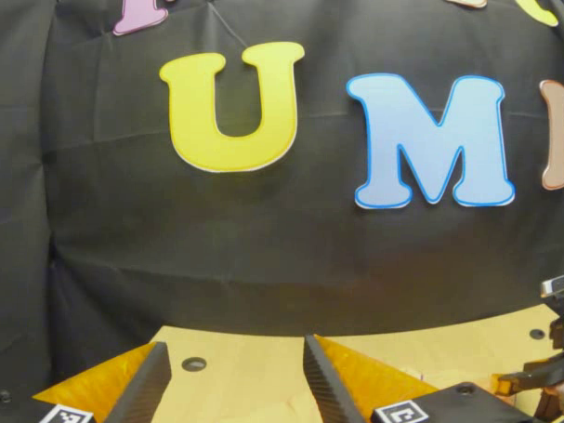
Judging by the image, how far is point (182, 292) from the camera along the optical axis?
699mm

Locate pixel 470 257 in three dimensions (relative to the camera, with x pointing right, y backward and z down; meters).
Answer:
(0.491, -0.648, 0.132)

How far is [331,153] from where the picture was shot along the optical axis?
2.135 ft

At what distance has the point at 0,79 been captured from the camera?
0.50m

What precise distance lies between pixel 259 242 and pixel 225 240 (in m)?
0.08

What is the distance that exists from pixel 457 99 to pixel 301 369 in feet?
2.60

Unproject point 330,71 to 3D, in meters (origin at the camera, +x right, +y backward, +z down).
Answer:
(0.127, -0.633, -0.375)

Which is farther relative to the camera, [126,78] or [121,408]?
[126,78]

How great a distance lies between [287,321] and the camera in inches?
27.47

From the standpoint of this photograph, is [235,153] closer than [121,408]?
No

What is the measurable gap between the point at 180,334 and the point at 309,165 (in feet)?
1.90

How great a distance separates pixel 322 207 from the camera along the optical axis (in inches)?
26.06

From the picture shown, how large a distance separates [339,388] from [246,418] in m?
0.48

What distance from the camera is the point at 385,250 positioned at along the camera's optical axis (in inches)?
25.85

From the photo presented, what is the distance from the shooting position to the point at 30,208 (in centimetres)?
66.0

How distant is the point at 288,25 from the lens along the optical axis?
24.84 inches

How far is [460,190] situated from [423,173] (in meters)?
0.11

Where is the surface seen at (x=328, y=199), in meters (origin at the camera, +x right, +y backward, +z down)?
(0.105, -0.660, -0.030)

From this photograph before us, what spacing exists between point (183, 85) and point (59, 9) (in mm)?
830

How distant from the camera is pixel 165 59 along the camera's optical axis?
0.66 m
